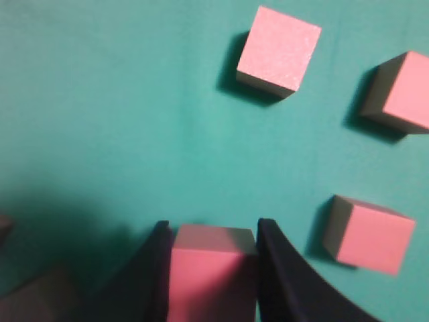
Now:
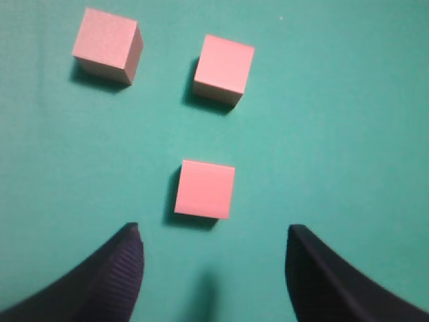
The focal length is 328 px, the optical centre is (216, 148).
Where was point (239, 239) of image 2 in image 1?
[387, 287]
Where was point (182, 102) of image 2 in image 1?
[343, 124]
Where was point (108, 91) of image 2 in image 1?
[258, 104]
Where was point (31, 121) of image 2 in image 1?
[175, 131]
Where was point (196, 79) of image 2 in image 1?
[384, 109]
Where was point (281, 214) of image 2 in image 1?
out of view
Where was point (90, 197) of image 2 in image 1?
[231, 221]
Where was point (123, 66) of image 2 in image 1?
[293, 86]
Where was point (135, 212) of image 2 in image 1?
hidden
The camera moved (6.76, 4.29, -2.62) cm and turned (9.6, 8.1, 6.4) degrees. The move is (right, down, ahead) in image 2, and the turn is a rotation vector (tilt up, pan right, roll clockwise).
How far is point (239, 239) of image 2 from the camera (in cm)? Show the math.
In image 1: (387, 287)
Lens distortion: small
Without the rotation = (387, 287) rotated by (-9.6, -8.1, -6.4) degrees = (360, 327)
Disparity in x = 360 − 239 = 121 px
Pixels from centre = 360 − 216 = 144 px
Depth = (focal length × move right − pixels from centre × move ahead) ÷ disparity = (328 × 6.76 − 144 × (-2.62)) ÷ 121 = (2217.28 − (-377.28)) ÷ 121 = 2594.56 ÷ 121 = 21.4 cm
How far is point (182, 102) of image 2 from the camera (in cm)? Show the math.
In image 1: (343, 124)
Lens distortion: small
Without the rotation = (343, 124) rotated by (-9.6, -8.1, -6.4) degrees = (292, 168)
Disparity in x = 292 − 182 = 110 px
Pixels from centre = 292 − 216 = 76 px
Depth = (focal length × move right − pixels from centre × move ahead) ÷ disparity = (328 × 6.76 − 76 × (-2.62)) ÷ 110 = (2217.28 − (-199.12)) ÷ 110 = 2416.4 ÷ 110 = 22.0 cm
